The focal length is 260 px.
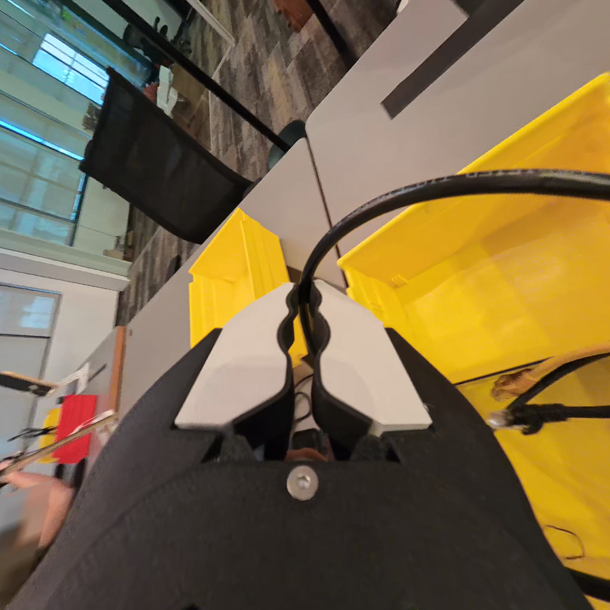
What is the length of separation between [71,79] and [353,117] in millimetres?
7077

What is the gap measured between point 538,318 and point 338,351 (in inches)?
9.67

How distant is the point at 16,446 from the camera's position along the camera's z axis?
10.086ft

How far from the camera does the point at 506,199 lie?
0.23 m

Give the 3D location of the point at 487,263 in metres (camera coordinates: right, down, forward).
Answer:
(0.188, -0.042, 0.264)

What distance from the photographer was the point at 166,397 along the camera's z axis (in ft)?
0.23

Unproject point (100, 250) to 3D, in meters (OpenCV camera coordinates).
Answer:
(-3.519, -0.938, 4.406)

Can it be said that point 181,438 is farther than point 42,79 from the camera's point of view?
No

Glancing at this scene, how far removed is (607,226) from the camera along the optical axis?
211mm

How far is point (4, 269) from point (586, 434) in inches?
216.54

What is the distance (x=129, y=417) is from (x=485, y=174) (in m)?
0.11

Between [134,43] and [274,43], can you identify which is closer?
[274,43]

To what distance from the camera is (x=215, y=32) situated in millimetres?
3580

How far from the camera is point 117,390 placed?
3.760 feet

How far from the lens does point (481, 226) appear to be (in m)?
0.25

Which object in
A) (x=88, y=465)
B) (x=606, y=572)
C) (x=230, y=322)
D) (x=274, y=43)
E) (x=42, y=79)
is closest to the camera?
(x=230, y=322)

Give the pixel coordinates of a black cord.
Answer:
[429,188]

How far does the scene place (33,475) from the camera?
3.968 ft
